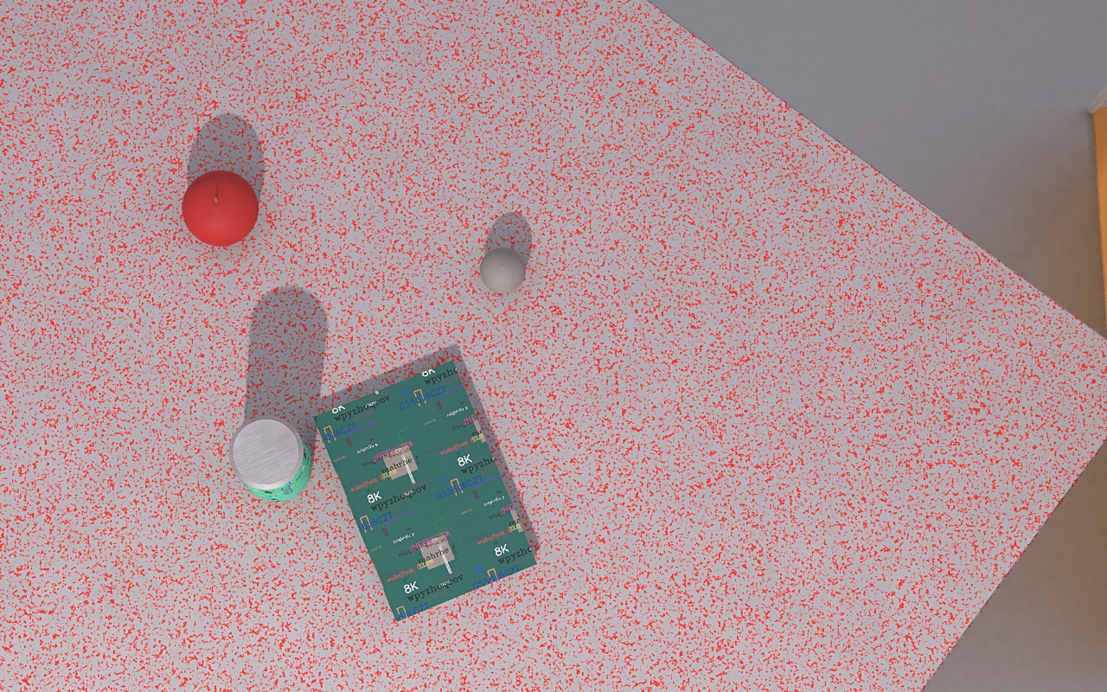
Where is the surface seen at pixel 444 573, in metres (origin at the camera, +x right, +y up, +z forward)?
(-0.100, -0.207, 2.745)

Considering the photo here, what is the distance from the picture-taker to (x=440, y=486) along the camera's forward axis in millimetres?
2756

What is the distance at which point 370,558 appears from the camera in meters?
2.75

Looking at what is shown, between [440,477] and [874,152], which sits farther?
[874,152]

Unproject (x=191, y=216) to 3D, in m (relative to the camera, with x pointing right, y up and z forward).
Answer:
(-0.331, 0.118, 2.752)

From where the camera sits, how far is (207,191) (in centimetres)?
274.7

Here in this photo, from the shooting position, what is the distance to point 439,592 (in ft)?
9.00

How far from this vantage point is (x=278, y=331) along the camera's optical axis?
2.79 meters

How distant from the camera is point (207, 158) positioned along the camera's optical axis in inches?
110.86

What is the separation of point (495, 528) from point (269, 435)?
237mm

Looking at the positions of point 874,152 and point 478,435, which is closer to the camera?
point 478,435

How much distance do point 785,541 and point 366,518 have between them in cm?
38.6

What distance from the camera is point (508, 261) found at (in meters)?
2.76

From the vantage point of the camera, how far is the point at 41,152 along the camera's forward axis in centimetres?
281.5

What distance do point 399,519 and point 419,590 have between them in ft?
0.22

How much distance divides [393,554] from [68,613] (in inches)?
11.92

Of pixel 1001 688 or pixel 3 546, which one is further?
pixel 1001 688

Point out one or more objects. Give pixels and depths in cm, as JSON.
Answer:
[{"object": "can", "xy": [271, 458], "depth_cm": 265.2}, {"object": "book", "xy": [425, 490], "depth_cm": 275.6}]
